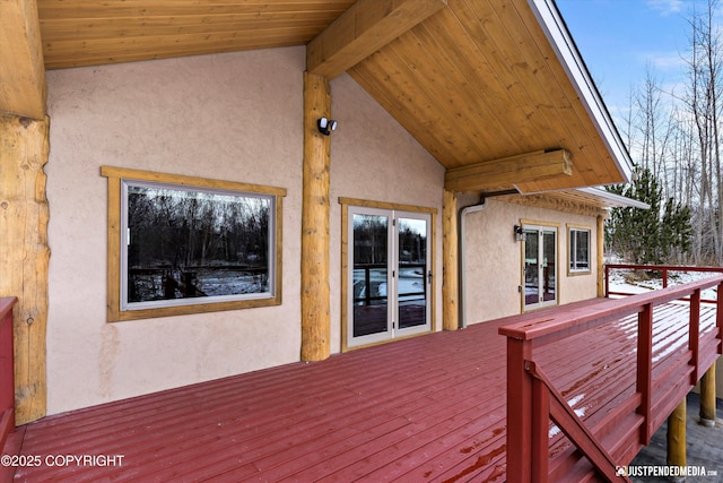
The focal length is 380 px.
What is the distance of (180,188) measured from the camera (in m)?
3.61

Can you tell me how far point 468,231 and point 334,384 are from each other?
13.1ft

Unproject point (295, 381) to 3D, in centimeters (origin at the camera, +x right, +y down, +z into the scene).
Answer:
(-64, 136, 370)

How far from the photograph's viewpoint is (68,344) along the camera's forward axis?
302 centimetres

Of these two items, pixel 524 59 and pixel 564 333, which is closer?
pixel 564 333

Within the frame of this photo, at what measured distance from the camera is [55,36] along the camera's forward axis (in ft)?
8.41

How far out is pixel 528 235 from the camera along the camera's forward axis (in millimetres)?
8008

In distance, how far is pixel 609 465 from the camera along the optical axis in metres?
2.18

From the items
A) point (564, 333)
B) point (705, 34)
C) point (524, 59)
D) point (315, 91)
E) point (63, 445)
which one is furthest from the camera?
point (705, 34)

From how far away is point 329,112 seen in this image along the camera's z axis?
4555 mm

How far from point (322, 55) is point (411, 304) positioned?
11.4 feet

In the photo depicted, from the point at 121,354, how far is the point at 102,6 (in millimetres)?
2628

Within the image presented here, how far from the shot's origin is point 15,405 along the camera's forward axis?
108 inches

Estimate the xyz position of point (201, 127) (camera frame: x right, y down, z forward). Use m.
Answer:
(-1.55, -1.11, 3.70)

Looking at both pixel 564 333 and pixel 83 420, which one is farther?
pixel 83 420

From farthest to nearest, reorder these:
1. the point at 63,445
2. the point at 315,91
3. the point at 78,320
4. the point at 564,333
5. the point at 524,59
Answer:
1. the point at 315,91
2. the point at 524,59
3. the point at 78,320
4. the point at 63,445
5. the point at 564,333

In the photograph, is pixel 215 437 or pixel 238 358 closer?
pixel 215 437

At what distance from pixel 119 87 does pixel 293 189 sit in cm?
182

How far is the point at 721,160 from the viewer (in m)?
14.8

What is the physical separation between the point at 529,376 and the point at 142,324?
3173 millimetres

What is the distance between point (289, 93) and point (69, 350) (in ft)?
10.5

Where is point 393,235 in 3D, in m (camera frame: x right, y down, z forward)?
(0.45, -0.08, 5.33)

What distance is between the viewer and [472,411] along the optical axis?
310cm
